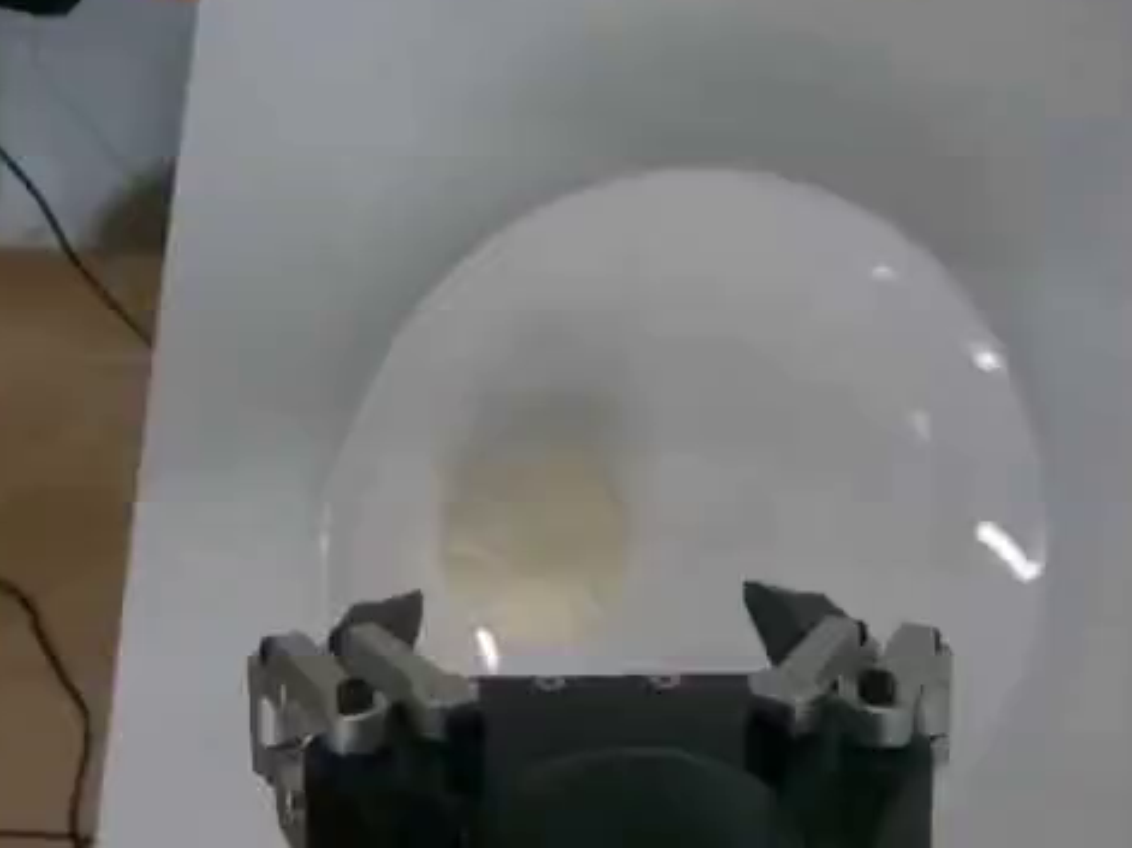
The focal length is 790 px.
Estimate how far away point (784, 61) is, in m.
0.332
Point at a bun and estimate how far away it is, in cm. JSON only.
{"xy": [534, 522], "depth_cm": 32.4}
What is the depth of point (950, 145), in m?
0.346
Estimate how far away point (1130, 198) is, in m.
0.361
